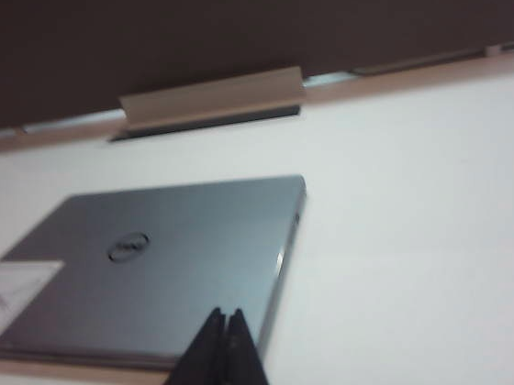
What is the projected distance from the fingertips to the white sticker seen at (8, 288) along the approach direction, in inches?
around 8.4 in
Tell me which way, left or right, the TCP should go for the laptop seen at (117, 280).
left
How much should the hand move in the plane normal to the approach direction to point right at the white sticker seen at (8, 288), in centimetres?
left 24.4 cm and down 23.0 cm
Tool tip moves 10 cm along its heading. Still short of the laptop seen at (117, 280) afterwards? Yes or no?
yes
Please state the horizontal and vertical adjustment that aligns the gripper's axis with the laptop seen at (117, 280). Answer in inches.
left 5.1 in and down 7.9 in
